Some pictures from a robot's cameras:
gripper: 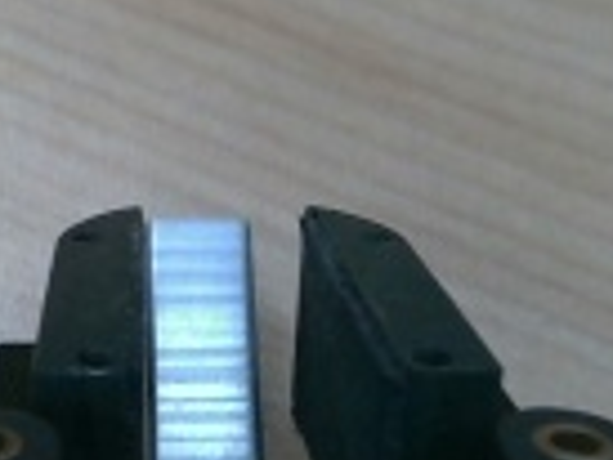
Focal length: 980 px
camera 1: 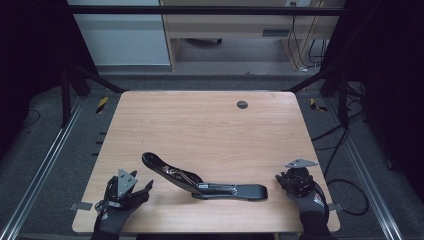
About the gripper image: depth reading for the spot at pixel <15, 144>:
0.127 metres
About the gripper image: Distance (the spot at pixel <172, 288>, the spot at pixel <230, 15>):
0.057 metres
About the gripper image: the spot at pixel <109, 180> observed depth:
0.128 metres
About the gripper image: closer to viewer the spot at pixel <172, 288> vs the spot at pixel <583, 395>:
The spot at pixel <172, 288>
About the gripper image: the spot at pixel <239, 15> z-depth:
0.141 metres
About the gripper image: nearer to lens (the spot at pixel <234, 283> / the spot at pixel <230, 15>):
The spot at pixel <234, 283>
